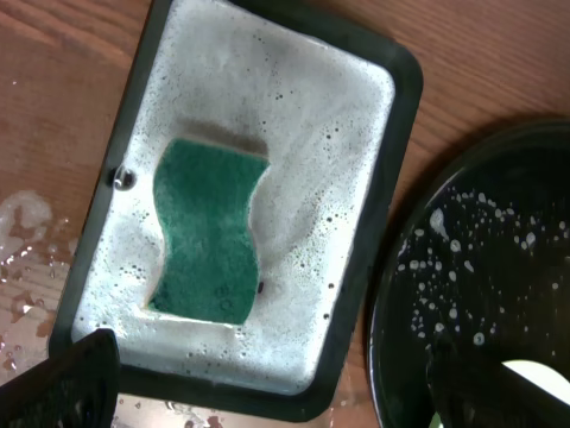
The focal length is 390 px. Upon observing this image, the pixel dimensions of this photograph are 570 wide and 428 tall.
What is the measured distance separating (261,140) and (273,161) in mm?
17

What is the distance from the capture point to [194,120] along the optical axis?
0.865ft

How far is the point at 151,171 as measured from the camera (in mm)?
256

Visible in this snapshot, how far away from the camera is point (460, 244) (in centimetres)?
32.7

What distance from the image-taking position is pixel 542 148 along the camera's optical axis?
342mm

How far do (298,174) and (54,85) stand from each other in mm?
176

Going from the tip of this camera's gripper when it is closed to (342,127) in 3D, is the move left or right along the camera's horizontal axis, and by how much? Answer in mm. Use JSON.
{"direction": "right", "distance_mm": 46}

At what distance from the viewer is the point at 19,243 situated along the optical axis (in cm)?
24.7

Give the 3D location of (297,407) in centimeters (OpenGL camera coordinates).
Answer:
(0.9, -13.6, -27.2)

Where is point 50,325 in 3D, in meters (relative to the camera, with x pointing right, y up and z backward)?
(-0.158, -0.075, -0.253)

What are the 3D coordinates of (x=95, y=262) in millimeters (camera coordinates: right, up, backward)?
(-123, -31, -246)

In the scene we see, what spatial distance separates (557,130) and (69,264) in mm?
403

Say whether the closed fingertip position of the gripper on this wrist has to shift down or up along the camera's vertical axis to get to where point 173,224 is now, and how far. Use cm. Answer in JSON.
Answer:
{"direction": "up", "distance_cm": 2.8}

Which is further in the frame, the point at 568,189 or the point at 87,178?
the point at 568,189

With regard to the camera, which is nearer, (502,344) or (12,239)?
(12,239)

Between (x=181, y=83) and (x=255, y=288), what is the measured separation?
148 mm

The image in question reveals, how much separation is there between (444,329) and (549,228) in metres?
0.136

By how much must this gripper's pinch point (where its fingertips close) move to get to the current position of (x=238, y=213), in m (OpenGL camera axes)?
(-0.028, 0.034, -0.160)

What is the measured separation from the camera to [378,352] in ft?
0.984

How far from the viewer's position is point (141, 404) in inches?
10.64

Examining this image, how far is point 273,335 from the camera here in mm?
281

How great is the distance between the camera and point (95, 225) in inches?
9.44

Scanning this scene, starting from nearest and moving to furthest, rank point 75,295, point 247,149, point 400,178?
1. point 75,295
2. point 247,149
3. point 400,178

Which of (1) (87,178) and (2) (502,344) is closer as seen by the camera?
(1) (87,178)

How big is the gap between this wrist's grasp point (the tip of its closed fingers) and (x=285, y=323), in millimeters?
194

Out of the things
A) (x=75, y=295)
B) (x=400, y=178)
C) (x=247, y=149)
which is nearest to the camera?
(x=75, y=295)

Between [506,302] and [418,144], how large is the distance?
0.526 feet
